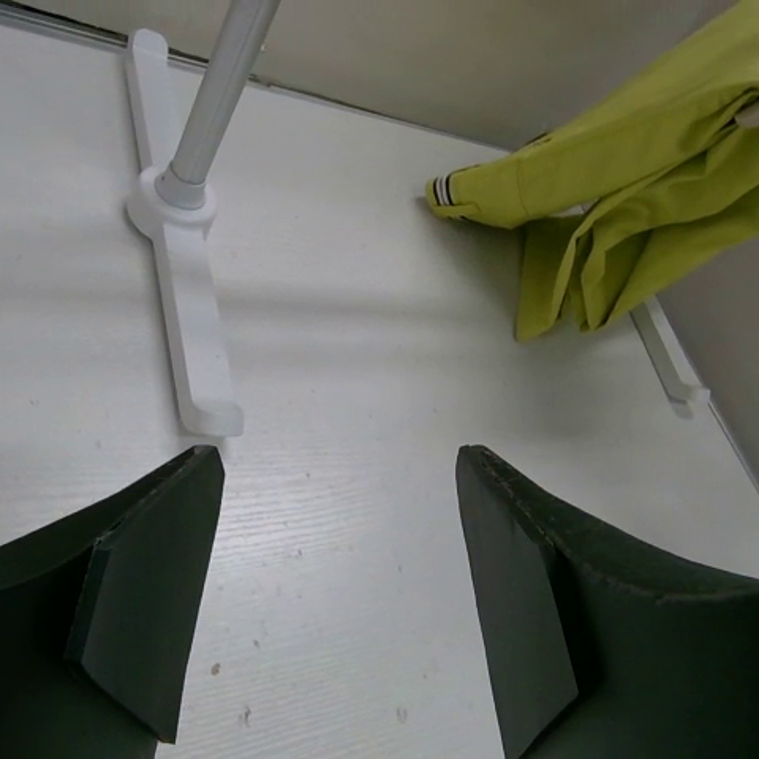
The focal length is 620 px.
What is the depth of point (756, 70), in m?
0.375
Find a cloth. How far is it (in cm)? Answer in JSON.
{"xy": [683, 182], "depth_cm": 42.3}
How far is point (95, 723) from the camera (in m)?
0.080
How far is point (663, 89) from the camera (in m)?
0.427
